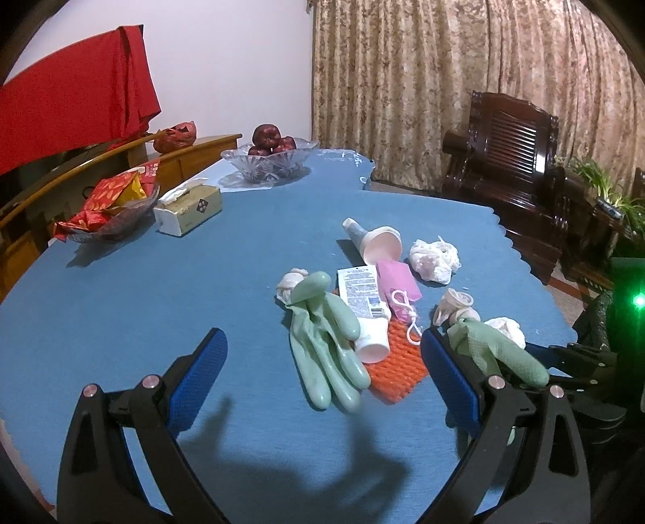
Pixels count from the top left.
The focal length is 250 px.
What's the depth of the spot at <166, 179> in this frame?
Approximately 39.6 in.
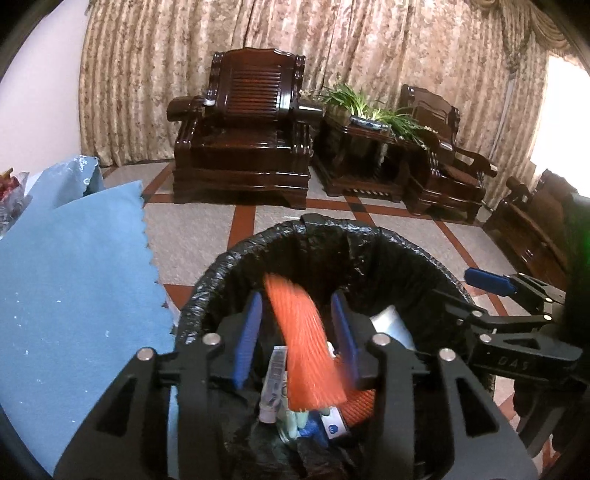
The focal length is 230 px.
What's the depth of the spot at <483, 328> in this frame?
Approximately 3.4 in.
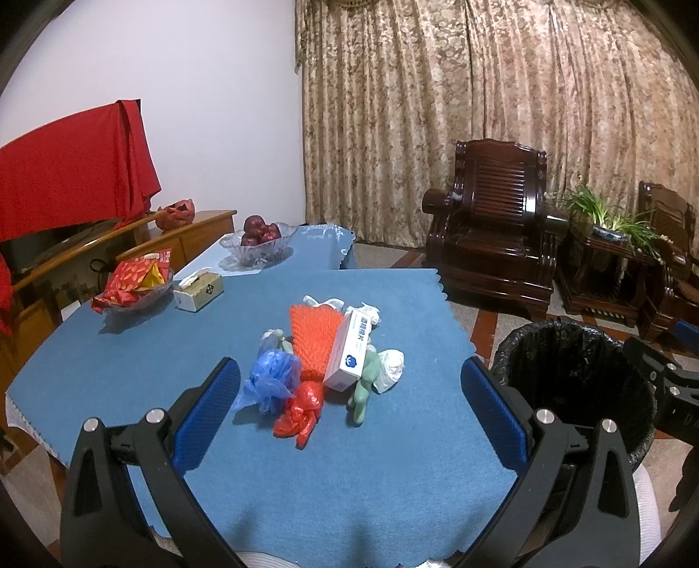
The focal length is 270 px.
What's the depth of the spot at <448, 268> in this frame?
Approximately 57.4 in.
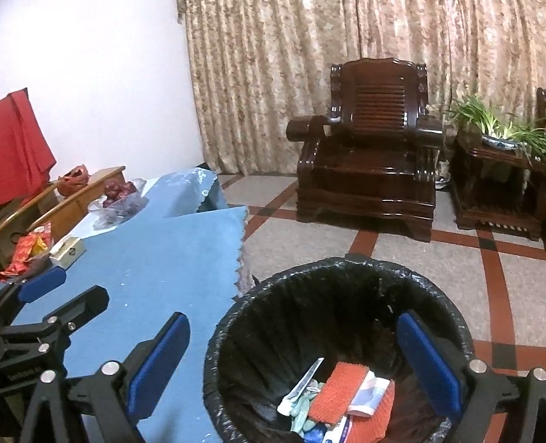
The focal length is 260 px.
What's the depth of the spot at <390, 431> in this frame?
Approximately 10.9 in.
